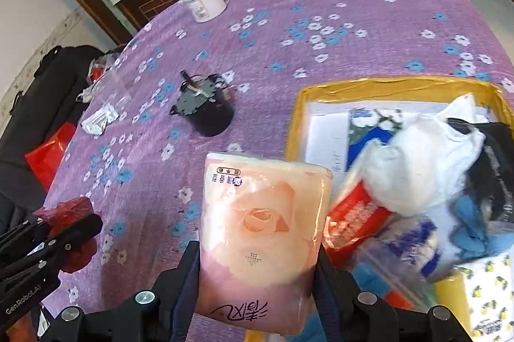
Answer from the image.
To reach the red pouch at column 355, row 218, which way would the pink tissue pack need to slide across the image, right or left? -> right
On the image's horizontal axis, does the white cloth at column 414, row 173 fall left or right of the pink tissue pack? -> right
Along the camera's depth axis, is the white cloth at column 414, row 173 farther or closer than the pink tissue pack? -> farther
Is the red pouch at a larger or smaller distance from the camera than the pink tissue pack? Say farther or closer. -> farther
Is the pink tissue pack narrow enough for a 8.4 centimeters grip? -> Yes.
